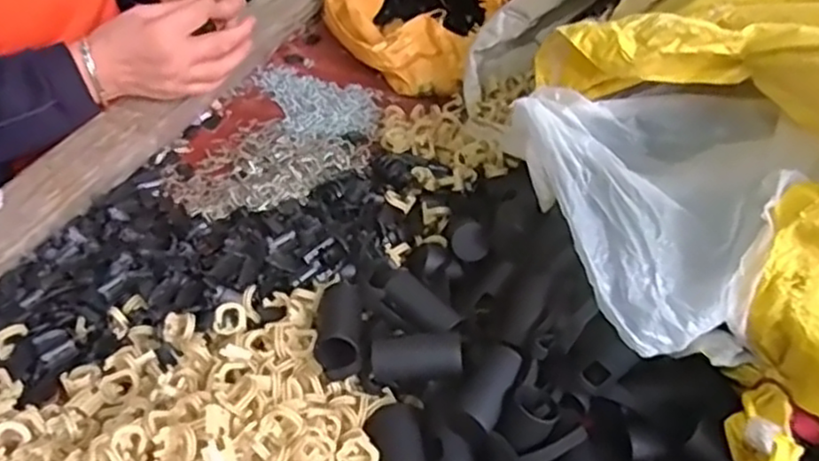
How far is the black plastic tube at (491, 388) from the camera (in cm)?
47.0
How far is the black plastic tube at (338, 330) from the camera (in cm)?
49.9
